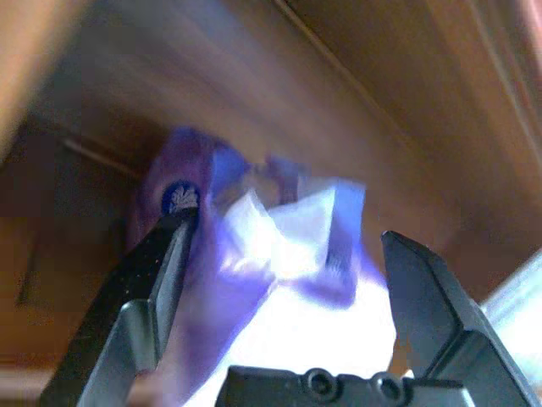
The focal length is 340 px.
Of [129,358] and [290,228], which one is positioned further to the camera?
[290,228]

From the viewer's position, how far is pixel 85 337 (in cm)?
6.5

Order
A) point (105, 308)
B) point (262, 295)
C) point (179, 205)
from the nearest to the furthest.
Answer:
point (105, 308) < point (262, 295) < point (179, 205)

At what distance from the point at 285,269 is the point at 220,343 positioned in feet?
0.097

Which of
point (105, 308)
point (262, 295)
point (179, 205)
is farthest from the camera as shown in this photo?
point (179, 205)

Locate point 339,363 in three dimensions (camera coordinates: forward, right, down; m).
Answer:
(0.119, 0.025, 0.057)

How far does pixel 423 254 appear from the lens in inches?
3.91

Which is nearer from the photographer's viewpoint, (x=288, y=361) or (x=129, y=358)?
(x=129, y=358)

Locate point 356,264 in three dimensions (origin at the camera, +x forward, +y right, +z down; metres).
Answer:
(0.119, 0.030, 0.021)

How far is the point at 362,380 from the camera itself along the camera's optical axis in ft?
0.212

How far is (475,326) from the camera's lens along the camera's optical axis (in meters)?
0.074

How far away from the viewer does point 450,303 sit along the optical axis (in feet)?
0.262

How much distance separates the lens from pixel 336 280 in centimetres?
11.2

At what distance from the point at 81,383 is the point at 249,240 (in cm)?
5.6

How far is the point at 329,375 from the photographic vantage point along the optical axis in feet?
0.212

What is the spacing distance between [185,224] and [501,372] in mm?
83

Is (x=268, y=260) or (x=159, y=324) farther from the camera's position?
(x=268, y=260)

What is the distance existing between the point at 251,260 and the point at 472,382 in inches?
2.49

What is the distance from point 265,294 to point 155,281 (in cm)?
3.8

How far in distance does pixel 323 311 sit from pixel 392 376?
1.82 inches

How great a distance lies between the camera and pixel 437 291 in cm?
8.5

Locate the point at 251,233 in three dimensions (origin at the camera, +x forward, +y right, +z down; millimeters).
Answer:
(104, -6, 9)

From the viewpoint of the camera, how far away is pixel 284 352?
10.9 centimetres
